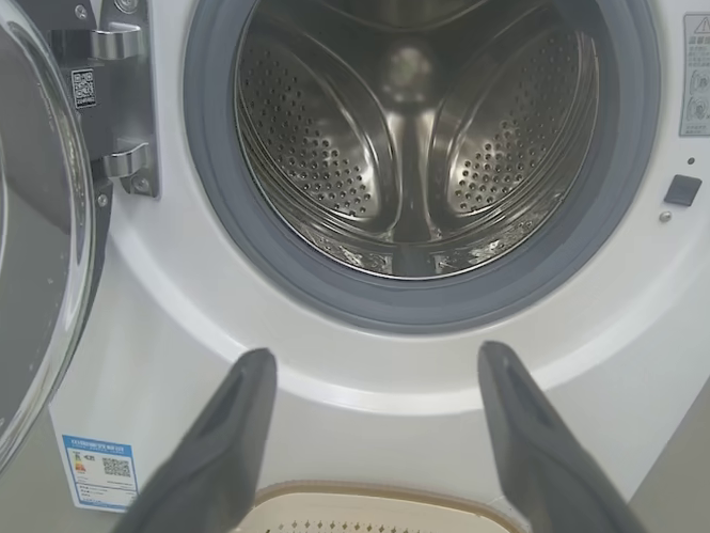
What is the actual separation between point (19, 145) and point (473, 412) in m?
0.384

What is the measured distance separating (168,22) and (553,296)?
338mm

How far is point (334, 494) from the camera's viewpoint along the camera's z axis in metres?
0.490

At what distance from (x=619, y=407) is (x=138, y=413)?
0.427 metres

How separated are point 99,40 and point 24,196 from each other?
11.6cm

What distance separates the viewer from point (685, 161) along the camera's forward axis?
13.94 inches

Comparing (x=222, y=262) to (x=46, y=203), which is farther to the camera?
(x=222, y=262)

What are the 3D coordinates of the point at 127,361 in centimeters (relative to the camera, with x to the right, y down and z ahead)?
(-18.8, 7.9, 44.9)

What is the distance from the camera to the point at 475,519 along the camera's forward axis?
48.7 centimetres

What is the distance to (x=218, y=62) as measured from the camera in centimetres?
33.6

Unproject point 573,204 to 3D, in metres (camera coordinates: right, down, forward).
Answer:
(0.166, -0.047, 0.393)

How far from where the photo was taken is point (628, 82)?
32.9 cm

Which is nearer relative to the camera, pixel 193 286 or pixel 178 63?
pixel 178 63

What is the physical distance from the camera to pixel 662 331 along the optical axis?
0.407 metres

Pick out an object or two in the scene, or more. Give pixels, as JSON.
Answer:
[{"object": "small code tag", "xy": [84, 88]}]

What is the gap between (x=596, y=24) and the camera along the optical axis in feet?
1.048

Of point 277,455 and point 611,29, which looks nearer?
point 611,29

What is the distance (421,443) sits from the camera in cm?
48.4
